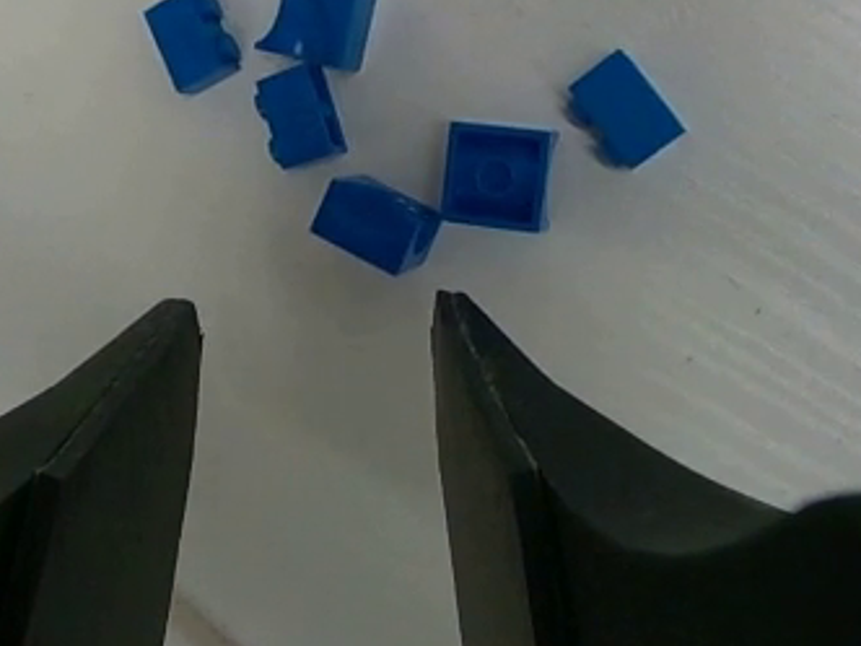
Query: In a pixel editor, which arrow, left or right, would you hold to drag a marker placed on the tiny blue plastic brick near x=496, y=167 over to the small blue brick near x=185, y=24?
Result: Left.
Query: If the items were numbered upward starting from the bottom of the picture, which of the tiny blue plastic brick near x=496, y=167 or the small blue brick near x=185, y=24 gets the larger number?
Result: The small blue brick.
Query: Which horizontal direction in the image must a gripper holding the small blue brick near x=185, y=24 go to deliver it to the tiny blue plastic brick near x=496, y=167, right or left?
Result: Right.
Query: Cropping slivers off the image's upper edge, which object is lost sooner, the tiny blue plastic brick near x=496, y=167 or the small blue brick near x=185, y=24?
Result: The small blue brick.
